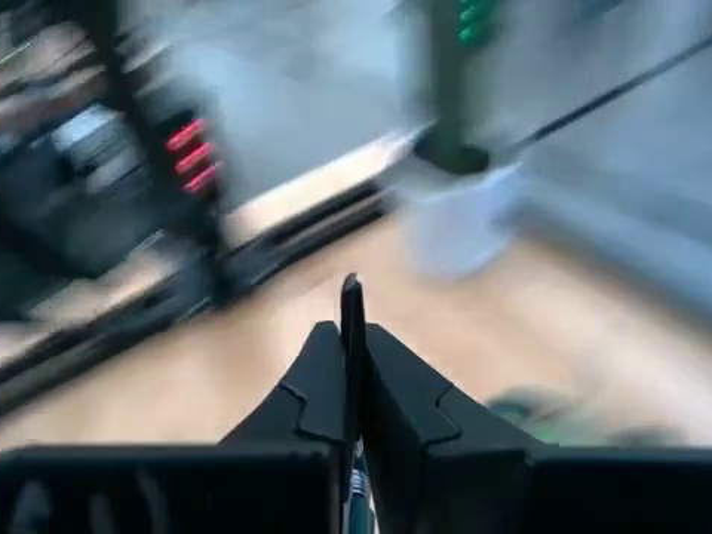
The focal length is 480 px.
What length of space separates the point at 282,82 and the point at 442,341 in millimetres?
3354

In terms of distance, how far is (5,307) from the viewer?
0.156 m

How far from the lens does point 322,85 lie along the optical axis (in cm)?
333.9

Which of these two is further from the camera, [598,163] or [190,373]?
[598,163]

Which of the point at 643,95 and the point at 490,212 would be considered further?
the point at 643,95

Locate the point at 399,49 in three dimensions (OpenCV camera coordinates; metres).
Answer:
(0.317, -1.618, 3.606)

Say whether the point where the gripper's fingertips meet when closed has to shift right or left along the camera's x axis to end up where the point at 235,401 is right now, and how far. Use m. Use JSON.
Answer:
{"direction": "left", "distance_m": 0.132}

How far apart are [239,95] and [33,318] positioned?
11.794ft

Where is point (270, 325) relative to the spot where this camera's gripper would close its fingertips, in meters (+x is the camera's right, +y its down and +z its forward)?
(-0.106, 0.055, 0.481)

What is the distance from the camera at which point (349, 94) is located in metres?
3.165

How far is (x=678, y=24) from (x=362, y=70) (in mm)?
1967

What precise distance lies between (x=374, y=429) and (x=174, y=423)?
0.484 meters

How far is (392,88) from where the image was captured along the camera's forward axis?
312.4 cm

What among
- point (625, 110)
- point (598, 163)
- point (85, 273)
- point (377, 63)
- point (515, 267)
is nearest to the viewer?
point (85, 273)

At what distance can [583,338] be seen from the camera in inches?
20.62

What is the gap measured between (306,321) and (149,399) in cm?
20.4

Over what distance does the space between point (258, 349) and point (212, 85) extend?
11.916 feet

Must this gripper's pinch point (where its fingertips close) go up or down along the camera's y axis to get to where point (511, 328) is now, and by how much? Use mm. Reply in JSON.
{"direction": "down", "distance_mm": 49}

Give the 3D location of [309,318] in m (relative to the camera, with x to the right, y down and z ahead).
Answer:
(-0.059, 0.063, 0.594)

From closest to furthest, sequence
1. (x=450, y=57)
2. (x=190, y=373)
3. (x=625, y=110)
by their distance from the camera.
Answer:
(x=450, y=57) < (x=190, y=373) < (x=625, y=110)

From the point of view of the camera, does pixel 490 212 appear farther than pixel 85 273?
Yes

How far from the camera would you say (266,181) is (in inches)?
98.04

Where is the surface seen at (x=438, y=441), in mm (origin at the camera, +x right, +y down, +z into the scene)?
(10, 22, 61)

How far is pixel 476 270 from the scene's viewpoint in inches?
24.29

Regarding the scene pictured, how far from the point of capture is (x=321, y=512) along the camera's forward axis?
3.4 centimetres

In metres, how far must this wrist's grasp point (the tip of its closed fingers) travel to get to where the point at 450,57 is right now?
0.422

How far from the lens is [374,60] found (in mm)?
3536
